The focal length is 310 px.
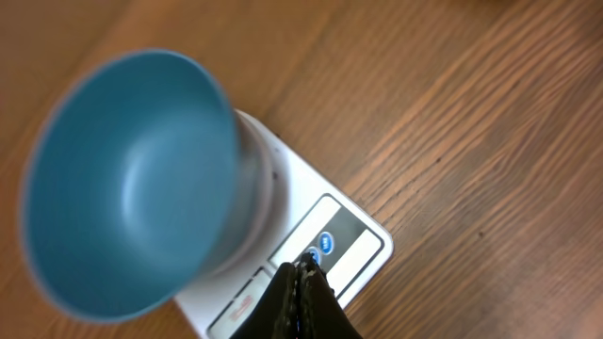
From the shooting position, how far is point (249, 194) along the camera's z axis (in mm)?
186

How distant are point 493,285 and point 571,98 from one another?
0.450 ft

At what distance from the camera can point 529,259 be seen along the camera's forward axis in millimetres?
193

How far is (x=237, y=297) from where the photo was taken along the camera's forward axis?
22.7 centimetres

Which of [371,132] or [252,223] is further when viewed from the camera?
[371,132]

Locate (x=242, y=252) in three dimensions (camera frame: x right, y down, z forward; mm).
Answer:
(-44, 60, 223)

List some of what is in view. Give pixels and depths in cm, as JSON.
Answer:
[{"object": "scale", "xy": [353, 250], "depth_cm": 21.3}, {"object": "bowl", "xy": [123, 188], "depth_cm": 25.1}]

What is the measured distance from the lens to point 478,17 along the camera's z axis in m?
0.24

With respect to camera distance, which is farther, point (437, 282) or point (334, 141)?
point (334, 141)

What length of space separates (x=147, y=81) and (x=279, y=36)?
135mm

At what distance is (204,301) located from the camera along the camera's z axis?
23.5 centimetres

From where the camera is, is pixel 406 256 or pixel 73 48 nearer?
pixel 406 256

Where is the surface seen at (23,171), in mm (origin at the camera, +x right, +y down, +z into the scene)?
(-351, 1, 380)

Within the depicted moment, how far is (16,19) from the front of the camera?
0.42 meters

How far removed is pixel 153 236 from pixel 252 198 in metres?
0.10

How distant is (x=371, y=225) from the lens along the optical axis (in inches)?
8.37

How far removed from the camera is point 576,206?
191 mm

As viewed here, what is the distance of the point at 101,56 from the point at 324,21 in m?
0.29
